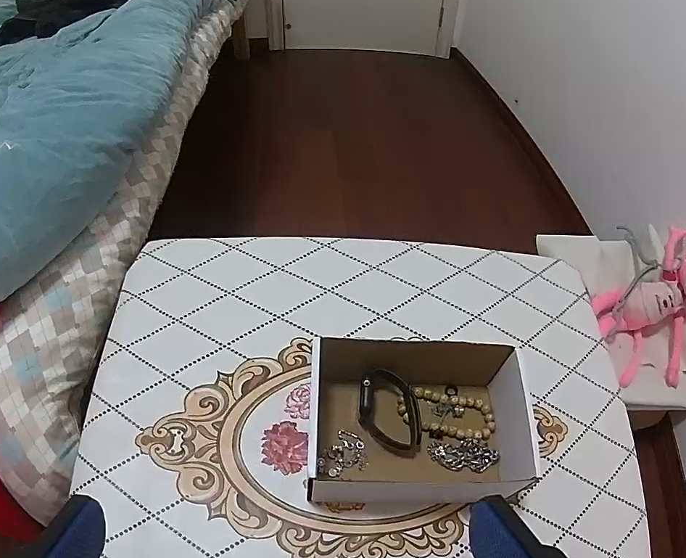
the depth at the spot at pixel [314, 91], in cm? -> 174.3 cm.
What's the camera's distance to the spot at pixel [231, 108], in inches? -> 63.4 in.
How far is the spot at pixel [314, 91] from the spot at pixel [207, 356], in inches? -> 62.6 in.
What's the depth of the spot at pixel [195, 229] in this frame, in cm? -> 115.2 cm.
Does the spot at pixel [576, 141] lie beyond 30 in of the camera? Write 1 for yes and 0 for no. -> 1
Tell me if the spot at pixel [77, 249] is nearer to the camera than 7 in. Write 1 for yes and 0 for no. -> 0
